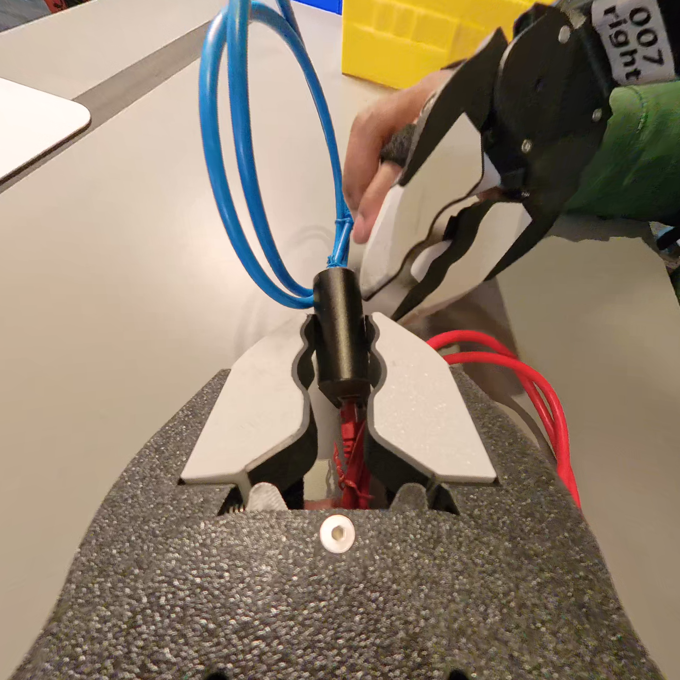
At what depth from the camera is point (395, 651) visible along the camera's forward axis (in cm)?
3.8

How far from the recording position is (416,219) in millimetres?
138

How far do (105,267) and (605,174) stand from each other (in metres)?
0.41

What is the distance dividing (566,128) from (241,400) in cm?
19.2

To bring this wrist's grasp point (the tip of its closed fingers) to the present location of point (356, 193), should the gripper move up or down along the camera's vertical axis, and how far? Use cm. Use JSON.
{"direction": "up", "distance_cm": 7.9}

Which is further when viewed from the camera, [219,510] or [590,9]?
[590,9]

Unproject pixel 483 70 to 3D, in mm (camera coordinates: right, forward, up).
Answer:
(62, 123, 116)

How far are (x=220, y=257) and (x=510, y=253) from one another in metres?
0.20

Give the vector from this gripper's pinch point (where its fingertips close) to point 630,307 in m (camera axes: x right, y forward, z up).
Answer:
(0.259, 0.110, 0.018)

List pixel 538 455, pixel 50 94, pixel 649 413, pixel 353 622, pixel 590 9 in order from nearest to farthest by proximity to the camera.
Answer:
pixel 353 622
pixel 538 455
pixel 590 9
pixel 649 413
pixel 50 94

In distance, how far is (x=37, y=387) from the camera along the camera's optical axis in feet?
0.52

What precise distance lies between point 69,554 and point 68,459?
4.2cm

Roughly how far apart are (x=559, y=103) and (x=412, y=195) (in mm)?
81

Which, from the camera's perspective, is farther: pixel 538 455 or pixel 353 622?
pixel 538 455

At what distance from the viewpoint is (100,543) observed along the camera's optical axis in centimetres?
5.2

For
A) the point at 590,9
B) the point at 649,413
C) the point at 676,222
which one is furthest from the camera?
the point at 676,222

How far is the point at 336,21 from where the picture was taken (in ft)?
1.58

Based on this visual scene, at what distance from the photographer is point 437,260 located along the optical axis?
16.2 centimetres

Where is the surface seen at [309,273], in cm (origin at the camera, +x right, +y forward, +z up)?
(-2.4, 22.2, 5.2)

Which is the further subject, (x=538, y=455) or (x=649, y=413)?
(x=649, y=413)

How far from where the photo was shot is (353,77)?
392 mm

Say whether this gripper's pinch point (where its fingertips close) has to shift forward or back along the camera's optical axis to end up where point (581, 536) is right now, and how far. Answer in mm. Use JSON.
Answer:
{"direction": "back", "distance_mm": 90}

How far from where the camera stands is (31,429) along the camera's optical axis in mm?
148

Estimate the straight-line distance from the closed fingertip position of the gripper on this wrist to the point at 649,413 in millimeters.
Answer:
239

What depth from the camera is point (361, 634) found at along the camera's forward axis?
0.04 metres

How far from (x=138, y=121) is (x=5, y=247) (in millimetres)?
175

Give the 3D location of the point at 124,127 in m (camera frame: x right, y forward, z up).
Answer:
(-0.206, 0.273, 0.203)
